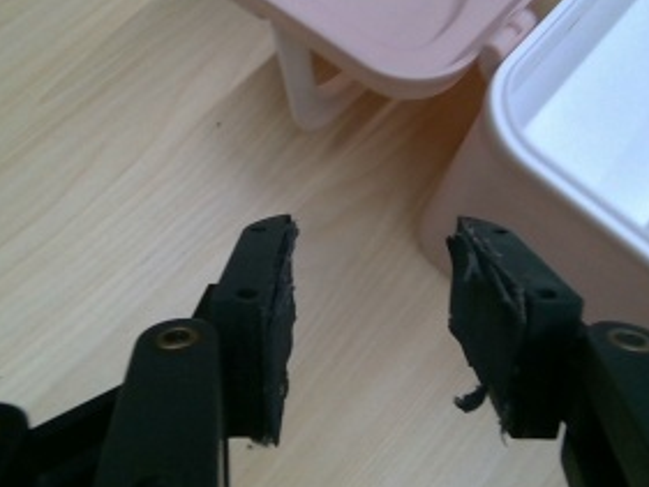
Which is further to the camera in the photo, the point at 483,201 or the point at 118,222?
the point at 118,222

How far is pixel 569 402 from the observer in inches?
2.92

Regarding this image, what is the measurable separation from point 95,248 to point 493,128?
0.212m

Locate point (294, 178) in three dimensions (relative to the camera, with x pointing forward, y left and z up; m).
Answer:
(0.282, 0.017, 0.037)

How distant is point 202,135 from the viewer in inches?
11.33

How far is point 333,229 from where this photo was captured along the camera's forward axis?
0.274 m

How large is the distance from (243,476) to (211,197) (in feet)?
0.470

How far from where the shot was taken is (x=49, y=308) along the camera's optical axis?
0.841 feet

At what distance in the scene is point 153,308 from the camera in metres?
0.258

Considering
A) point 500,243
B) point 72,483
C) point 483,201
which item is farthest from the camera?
point 483,201

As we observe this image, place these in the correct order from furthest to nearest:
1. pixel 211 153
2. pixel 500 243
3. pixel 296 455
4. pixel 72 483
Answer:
1. pixel 211 153
2. pixel 296 455
3. pixel 500 243
4. pixel 72 483

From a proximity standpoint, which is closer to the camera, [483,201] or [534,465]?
[483,201]

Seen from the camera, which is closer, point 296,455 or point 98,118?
point 296,455

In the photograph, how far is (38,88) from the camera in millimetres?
293

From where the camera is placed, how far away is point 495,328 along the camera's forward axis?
3.29 inches

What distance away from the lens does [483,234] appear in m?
0.095

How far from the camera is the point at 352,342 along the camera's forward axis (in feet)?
0.843

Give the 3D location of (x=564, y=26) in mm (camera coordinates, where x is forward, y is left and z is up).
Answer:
(165, -81, 73)

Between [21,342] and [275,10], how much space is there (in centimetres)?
20.2

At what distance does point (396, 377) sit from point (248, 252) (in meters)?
0.183

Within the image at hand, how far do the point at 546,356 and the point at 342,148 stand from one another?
227 millimetres

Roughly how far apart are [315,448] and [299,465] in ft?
0.035

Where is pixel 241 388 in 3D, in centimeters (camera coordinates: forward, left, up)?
(7.7, 1.3, -2.2)
